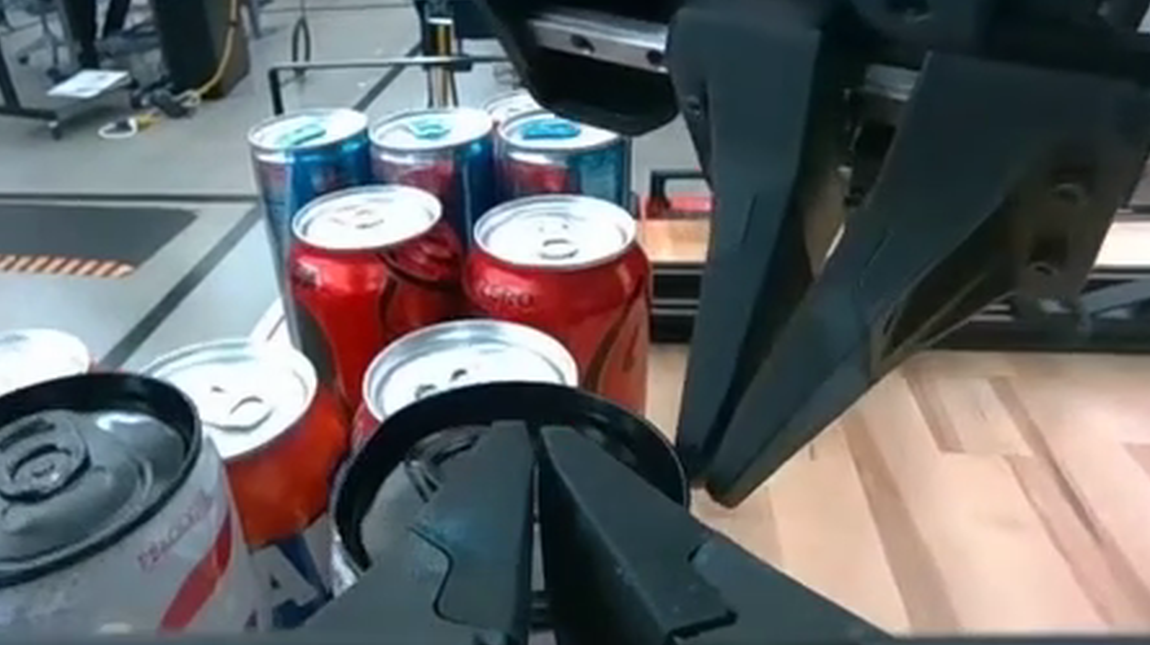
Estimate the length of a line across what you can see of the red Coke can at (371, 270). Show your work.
Physical span ≈ 6.7 cm
Opposite edges: (299, 332), (441, 211)
Span in pixels = √((441 − 299)² + (332 − 211)²) = 187 px
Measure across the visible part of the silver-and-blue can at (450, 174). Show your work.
Physical span ≈ 4.8 cm
Opposite edges: (377, 180), (494, 172)
Span in pixels = √((494 − 377)² + (180 − 172)²) = 117 px
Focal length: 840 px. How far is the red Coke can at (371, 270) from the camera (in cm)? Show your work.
Distance = focal length × physical span ÷ span in pixels = 840 × 6.7 ÷ 187 = 30.1 cm
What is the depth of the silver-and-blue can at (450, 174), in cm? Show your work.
Distance = focal length × physical span ÷ span in pixels = 840 × 4.8 ÷ 117 = 34.5 cm
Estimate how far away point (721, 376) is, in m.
0.14
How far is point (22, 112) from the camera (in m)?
3.81
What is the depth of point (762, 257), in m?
0.14
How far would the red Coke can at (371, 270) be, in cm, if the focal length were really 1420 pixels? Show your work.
Distance = focal length × physical span ÷ span in pixels = 1420 × 6.7 ÷ 187 = 50.9 cm
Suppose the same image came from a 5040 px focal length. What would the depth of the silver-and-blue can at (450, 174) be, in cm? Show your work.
Distance = focal length × physical span ÷ span in pixels = 5040 × 4.8 ÷ 117 = 206.8 cm
